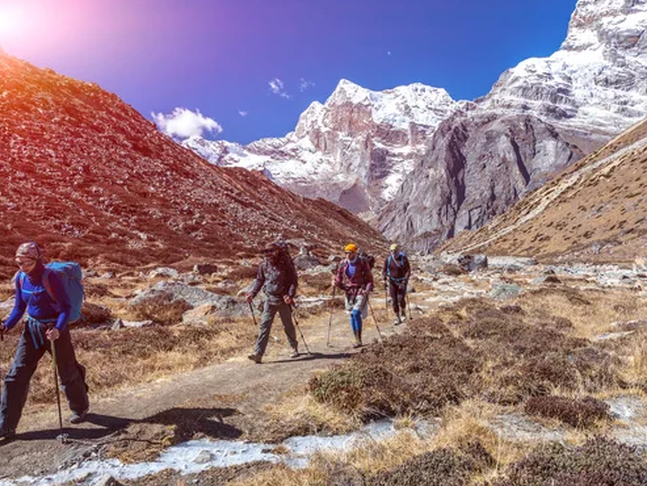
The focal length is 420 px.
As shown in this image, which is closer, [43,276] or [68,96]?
[43,276]

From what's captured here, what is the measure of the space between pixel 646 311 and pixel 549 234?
6737 cm

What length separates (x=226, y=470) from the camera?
5140 mm

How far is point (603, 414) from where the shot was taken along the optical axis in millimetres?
5975

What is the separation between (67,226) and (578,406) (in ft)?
145

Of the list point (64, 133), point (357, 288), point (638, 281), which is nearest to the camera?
point (357, 288)

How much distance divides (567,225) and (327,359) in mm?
75914

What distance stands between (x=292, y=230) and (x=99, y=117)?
3585 centimetres

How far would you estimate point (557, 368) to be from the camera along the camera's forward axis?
7.87m

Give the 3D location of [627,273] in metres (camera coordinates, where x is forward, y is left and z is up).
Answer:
(30.67, -22.22, -2.26)

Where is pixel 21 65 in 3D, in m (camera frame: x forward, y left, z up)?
(72.05, 50.51, 29.73)

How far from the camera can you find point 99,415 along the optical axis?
7.01m

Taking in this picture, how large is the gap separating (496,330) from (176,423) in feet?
29.6

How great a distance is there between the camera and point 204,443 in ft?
19.7

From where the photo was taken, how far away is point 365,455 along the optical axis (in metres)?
5.20

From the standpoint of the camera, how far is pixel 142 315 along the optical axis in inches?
640

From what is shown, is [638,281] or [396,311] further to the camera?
[638,281]

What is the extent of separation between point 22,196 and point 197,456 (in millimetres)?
47200

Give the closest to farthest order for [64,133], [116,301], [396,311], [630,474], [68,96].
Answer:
[630,474], [396,311], [116,301], [64,133], [68,96]

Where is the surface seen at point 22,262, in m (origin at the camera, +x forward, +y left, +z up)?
(6.09, 4.26, -0.27)

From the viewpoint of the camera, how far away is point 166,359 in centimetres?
1057

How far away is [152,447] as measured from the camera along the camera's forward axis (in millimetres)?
5804

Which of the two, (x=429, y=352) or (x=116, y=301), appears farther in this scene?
(x=116, y=301)
